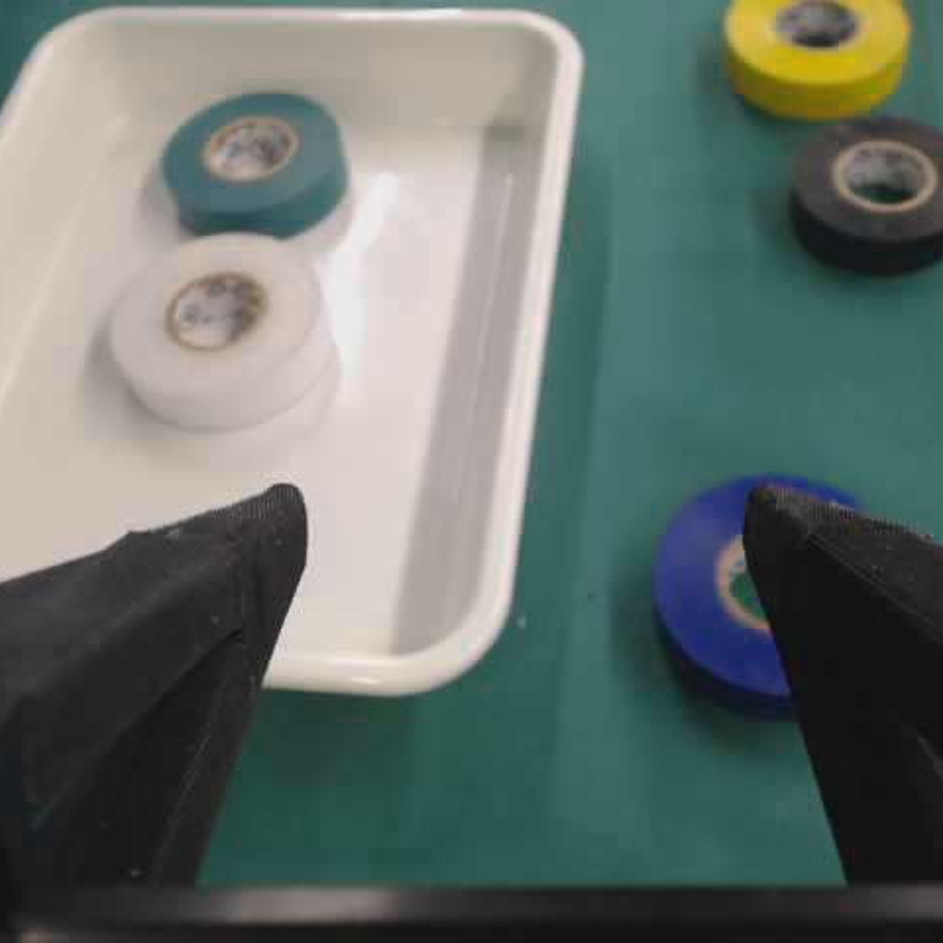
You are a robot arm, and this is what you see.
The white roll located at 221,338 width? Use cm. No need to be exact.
About 7 centimetres.
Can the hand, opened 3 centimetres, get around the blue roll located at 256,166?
No.
